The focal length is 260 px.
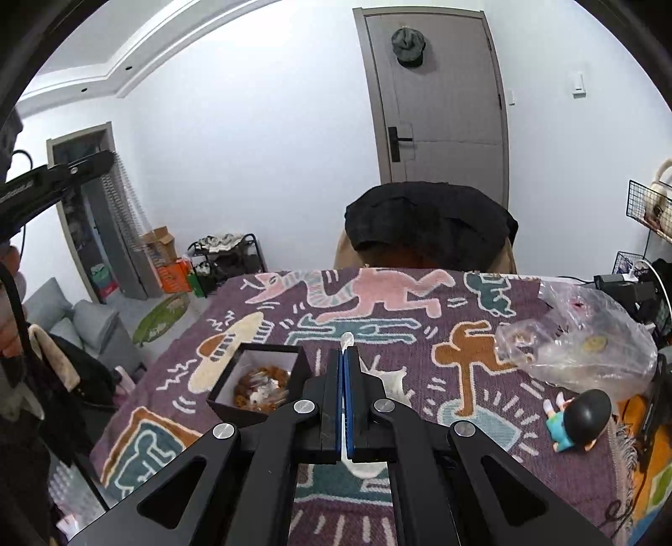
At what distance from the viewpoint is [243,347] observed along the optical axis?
1.202 ft

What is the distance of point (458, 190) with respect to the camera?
65.2 cm

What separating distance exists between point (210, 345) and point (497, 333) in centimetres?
50.6

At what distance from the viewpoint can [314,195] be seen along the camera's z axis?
1.721 meters

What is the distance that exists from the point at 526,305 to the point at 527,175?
1.164m

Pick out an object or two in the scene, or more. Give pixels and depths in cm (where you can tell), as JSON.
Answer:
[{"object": "open black jewelry box", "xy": [257, 384], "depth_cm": 33.9}, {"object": "patterned blanket", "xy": [471, 336], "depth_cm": 38.0}, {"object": "plastic bag", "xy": [347, 339]}]

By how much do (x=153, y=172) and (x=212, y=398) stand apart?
100.43 inches

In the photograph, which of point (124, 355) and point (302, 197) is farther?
point (302, 197)

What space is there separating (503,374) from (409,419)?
32.6 centimetres

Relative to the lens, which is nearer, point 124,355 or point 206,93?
point 124,355

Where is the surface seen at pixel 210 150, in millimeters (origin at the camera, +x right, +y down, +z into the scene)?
(-1024, -1097, 1639)

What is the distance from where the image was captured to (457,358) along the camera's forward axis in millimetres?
349

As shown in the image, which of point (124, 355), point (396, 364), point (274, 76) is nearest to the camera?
point (396, 364)

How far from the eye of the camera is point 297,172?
1652 millimetres

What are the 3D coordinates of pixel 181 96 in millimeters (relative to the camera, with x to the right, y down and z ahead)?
(-1321, -1605, 1388)

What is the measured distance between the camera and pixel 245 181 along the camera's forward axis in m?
1.744

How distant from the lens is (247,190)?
70.12 inches

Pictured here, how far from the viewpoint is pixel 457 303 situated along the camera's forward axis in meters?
0.457
